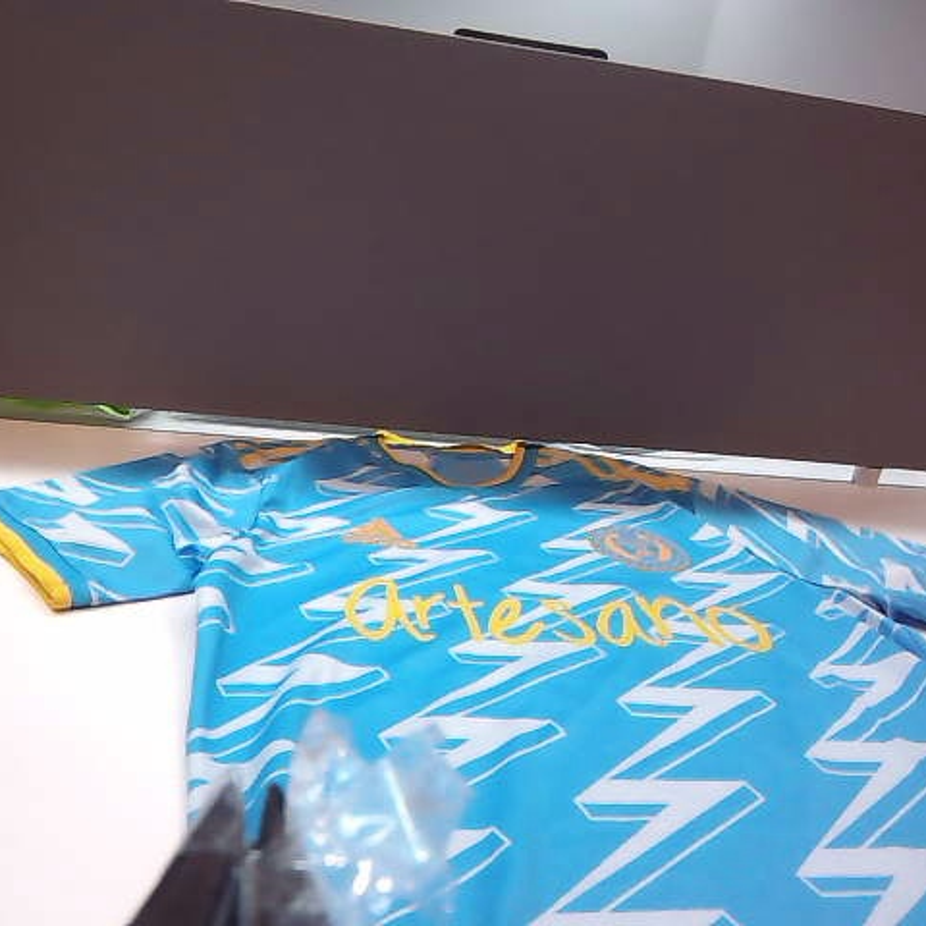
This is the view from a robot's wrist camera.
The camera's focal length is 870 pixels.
axial distance tip to the jersey ... 0.31 m
side offset the jersey ... Right 0.19 m
